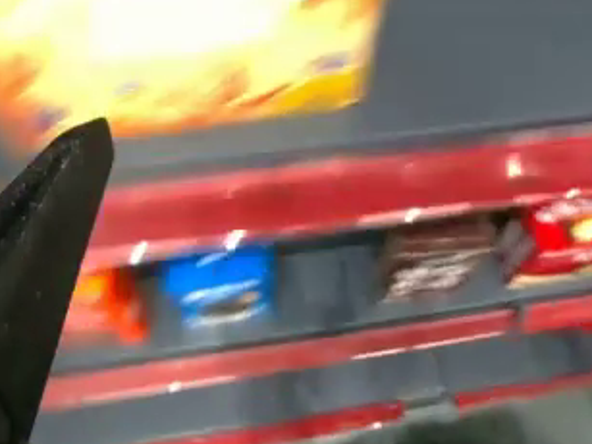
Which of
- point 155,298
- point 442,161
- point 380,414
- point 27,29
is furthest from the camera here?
point 380,414

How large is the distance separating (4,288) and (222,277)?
51.6 centimetres

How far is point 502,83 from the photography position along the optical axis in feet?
1.129

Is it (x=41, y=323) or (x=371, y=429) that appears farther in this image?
(x=371, y=429)

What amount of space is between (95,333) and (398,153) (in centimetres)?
45.0

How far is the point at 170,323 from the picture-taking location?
71.2 cm

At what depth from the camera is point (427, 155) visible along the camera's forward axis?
32.8cm

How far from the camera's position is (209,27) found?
0.259m

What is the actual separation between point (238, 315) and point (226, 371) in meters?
0.075

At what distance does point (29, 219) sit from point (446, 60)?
29.1 centimetres

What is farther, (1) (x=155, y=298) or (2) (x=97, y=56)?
(1) (x=155, y=298)

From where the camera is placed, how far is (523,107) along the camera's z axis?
33.9 cm

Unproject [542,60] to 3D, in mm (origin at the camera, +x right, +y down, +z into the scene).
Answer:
(135, -88, 352)

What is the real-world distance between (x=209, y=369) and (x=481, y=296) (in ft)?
1.026

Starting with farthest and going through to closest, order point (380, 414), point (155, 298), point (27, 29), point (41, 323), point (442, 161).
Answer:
1. point (380, 414)
2. point (155, 298)
3. point (442, 161)
4. point (27, 29)
5. point (41, 323)

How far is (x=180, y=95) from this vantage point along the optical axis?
298 mm

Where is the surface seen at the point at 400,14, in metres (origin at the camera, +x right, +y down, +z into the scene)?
(0.058, -0.117, 0.362)

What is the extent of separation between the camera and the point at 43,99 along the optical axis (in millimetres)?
286

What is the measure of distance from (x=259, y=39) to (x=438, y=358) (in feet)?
3.074

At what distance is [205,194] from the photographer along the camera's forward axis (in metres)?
0.321

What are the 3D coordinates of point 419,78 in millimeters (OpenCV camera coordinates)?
(65, -77, 344)

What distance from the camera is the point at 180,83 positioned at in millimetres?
290

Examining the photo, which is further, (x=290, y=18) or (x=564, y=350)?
(x=564, y=350)
